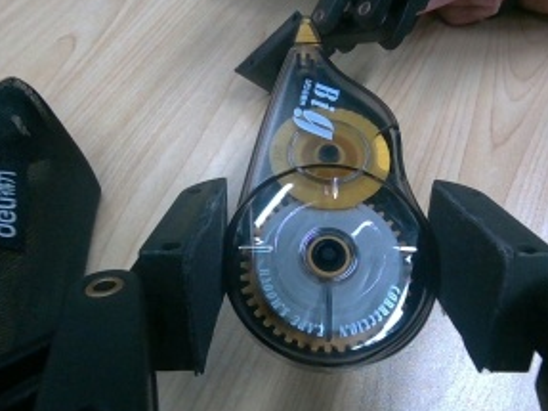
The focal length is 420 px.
Which is nearer to us in this shot, point (132, 243) or point (506, 362)? -> point (506, 362)
What's the distance to point (359, 291) from the camera position? -> 9.0 centimeters.
Depth ordering question: point (6, 369) in front of point (138, 224) relative to the camera? -> Yes
Which is nearer in depth, point (545, 184) or point (279, 243)? -> Closer: point (279, 243)
Taking depth into account, what's the distance between point (279, 243) and point (506, 362)? -> It's about 5.1 centimeters.
